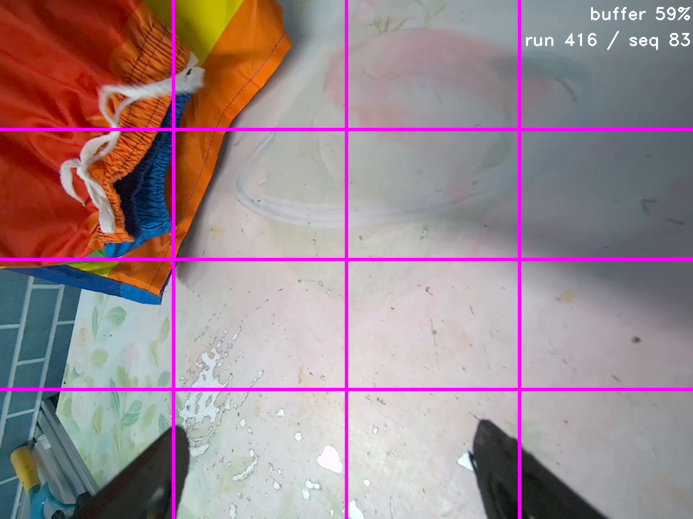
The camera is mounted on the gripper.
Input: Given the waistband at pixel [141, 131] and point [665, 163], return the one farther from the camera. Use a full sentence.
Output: Seen from the camera, of the waistband at pixel [141, 131] and point [665, 163] the further one is the waistband at pixel [141, 131].
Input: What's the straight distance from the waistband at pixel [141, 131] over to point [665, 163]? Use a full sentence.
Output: The actual distance between the waistband at pixel [141, 131] and point [665, 163] is close to 33.4 cm.
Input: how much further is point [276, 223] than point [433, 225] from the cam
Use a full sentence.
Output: The front-to-back separation from point [433, 225] back to point [276, 223] is 6.2 cm.
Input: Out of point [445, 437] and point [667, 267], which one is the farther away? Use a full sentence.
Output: Of point [445, 437] and point [667, 267], the more distant from the viewpoint is point [445, 437].
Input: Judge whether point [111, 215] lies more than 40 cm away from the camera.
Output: no
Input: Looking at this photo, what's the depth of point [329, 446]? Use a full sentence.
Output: By my estimate, point [329, 446] is 22.3 cm from the camera.
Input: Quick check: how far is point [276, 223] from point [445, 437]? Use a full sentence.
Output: The actual distance between point [276, 223] and point [445, 437] is close to 20.5 cm.
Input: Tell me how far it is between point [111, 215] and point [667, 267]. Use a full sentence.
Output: Point [111, 215] and point [667, 267] are 34.9 cm apart.
